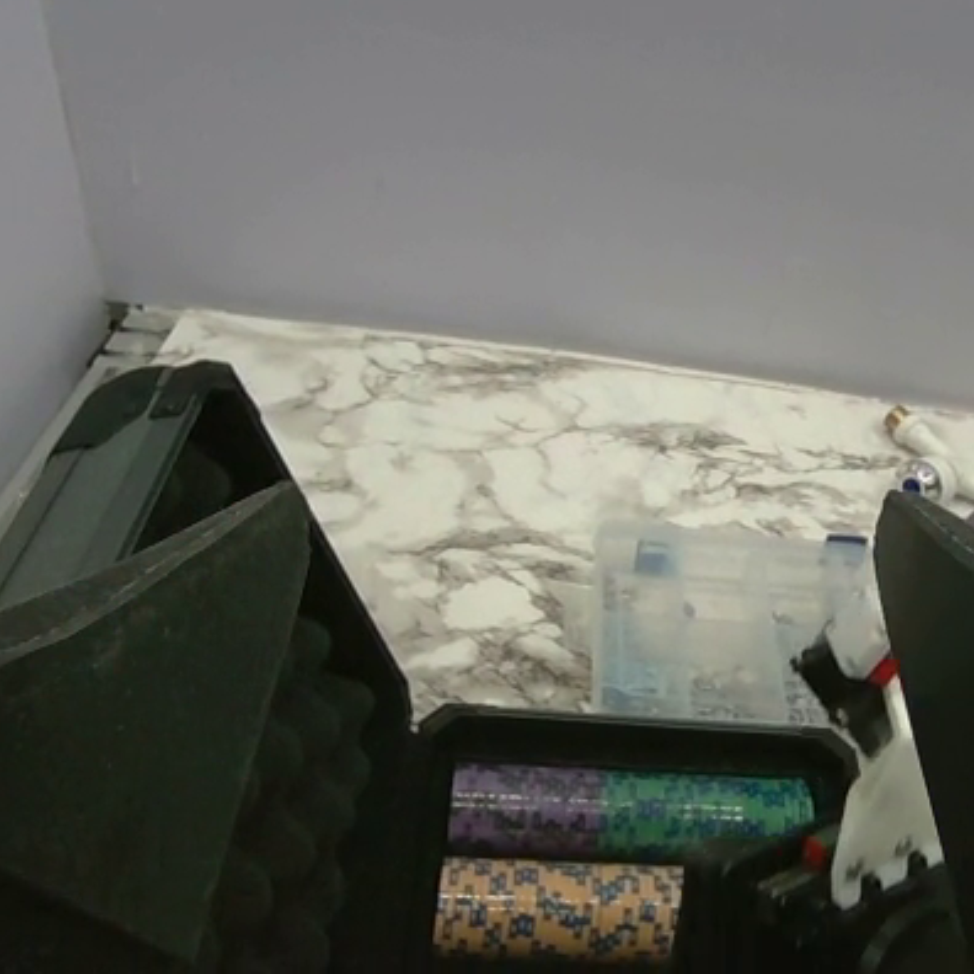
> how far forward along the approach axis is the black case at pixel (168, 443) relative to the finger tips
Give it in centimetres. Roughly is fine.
9 centimetres.
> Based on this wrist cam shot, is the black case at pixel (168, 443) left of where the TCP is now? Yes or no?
Yes.
